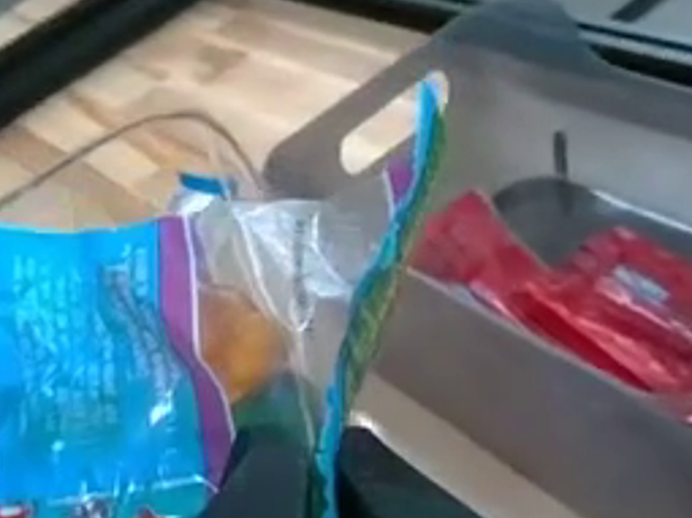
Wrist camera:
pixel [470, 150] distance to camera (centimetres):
37.4
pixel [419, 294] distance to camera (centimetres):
24.9
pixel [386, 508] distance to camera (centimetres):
8.2
